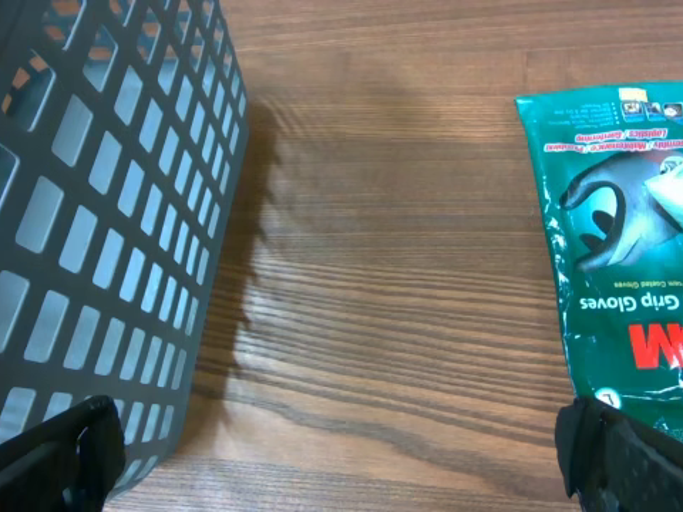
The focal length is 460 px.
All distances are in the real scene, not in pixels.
Find the distance between the point at <679, 211> and the point at <554, 320>. Use a full sentence. Answer: Measured point to point, the point at <679, 211> and the point at <554, 320> are 112 mm apart.
Find the distance between the point at <30, 454> and the point at <43, 464>. Use a full sentence. Answer: Measured point to point, the point at <30, 454> and the point at <43, 464> are 3 mm apart.
Find the distance between the point at <510, 470> and the point at <484, 108>. Use a full sentence. Answer: Measured point to point, the point at <510, 470> and the point at <484, 108> are 293 mm apart.
Please tell me the depth of the point at <484, 108> as seen from the camera. Use a full sentence. Answer: The camera's distance to the point at <484, 108> comes out to 407 mm.
Which sits closer to the camera, the point at <554, 320> or the point at <30, 454>, in this frame? Use a full sentence. Answer: Out of the point at <554, 320> and the point at <30, 454>, closest to the camera is the point at <30, 454>.
How far is the point at <510, 470> from where the picture was taken? Use a full sentence. Answer: The camera sees the point at <510, 470> at a depth of 303 mm.
